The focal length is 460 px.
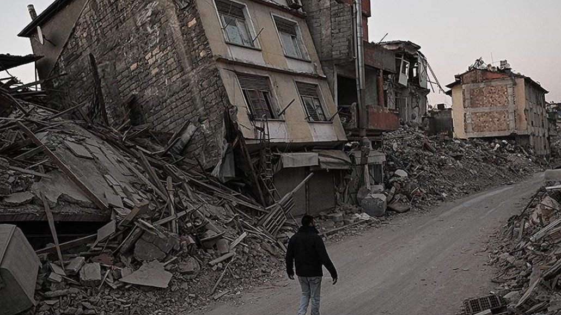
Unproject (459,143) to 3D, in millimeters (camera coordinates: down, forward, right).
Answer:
(-987, 33408, 12819)

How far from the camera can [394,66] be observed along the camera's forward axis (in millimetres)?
22944

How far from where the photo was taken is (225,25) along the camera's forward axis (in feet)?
52.7

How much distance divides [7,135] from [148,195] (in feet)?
11.9

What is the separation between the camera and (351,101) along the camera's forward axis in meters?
23.1

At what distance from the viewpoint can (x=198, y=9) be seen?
592 inches

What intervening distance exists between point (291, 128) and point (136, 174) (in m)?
6.58

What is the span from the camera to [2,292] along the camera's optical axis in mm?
7151

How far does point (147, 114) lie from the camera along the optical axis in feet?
54.8

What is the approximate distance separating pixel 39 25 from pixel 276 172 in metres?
13.6

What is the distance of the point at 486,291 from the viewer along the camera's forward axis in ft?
28.4

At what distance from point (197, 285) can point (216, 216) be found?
3.01 m

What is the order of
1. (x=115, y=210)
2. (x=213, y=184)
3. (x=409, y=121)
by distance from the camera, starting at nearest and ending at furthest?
(x=115, y=210) < (x=213, y=184) < (x=409, y=121)

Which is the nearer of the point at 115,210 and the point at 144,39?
the point at 115,210

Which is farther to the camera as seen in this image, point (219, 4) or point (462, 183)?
point (462, 183)

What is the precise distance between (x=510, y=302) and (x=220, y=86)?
1032cm

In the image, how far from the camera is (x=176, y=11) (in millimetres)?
15453

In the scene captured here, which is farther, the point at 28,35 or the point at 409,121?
the point at 409,121

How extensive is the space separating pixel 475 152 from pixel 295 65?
1925 cm

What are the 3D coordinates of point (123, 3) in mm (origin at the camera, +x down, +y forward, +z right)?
(-5754, 16956, -5847)

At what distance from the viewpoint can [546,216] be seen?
11.3m

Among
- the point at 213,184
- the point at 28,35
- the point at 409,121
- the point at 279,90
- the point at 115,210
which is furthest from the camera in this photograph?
the point at 409,121

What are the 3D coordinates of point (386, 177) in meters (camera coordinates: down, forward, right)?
(0.93, 22.19, 5.05)
